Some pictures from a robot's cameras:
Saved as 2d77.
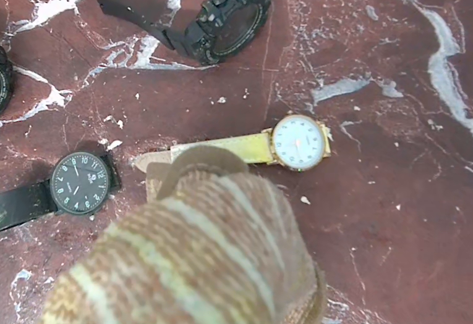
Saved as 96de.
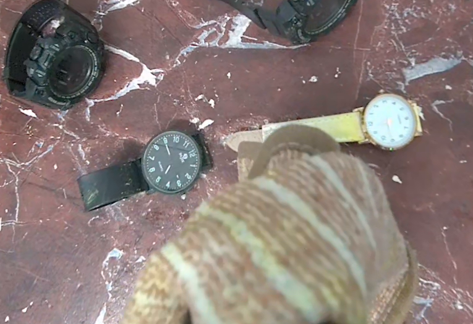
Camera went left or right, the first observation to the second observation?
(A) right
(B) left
B
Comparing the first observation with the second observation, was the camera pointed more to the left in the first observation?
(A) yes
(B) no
B
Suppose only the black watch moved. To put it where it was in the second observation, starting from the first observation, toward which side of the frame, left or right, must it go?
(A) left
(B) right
B
